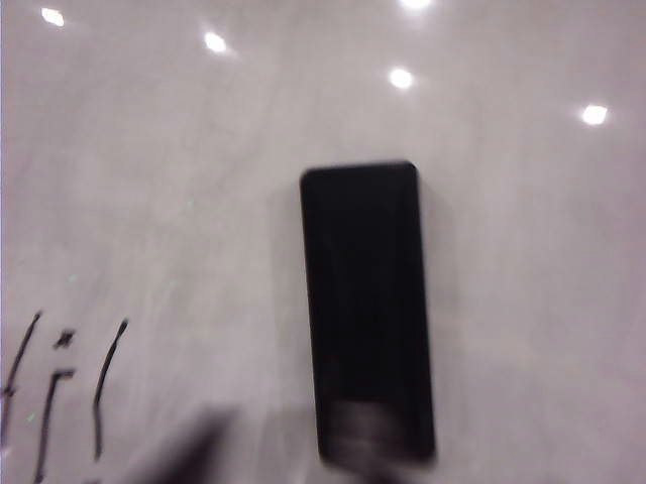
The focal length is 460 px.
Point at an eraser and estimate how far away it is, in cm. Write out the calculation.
Position in the image: (368, 308)
Endpoints: (310, 324), (427, 316)
Span in the image = √((427 - 310)² + (324 - 316)²) = 117 px
Actual span ≈ 5.4 cm
Distance = focal length · actual span / span in the image = 460 · 5.4 / 117 = 21.2 cm
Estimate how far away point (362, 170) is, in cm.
20.7
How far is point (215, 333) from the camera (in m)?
0.233
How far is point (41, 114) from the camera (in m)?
0.244
